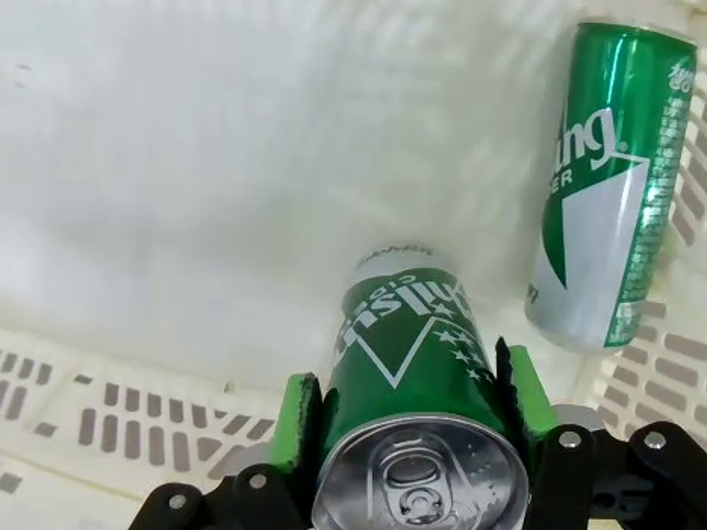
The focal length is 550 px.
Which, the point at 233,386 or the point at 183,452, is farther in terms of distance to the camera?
the point at 233,386

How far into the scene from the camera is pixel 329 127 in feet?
0.757

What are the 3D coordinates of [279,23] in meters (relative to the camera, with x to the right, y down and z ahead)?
(-0.032, -0.101, 0.215)

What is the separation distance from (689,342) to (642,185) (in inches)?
2.59

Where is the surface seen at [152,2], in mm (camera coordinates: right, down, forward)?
(-90, -114, 211)

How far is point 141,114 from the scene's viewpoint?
0.230m

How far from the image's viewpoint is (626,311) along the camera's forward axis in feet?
0.664

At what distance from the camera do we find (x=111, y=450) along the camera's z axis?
213mm

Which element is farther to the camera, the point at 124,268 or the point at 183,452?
the point at 124,268

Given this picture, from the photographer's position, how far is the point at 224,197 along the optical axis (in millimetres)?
243

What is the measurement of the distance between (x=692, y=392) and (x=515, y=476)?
115 millimetres

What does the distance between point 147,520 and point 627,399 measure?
209 mm

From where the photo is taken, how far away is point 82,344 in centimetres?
27.2

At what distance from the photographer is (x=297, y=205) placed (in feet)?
0.797

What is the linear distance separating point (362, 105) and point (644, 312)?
15.6 centimetres

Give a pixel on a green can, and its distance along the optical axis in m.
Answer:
[406,317], 0.154 m

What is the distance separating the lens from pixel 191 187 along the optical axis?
0.241 metres

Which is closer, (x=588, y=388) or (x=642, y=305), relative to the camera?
(x=642, y=305)
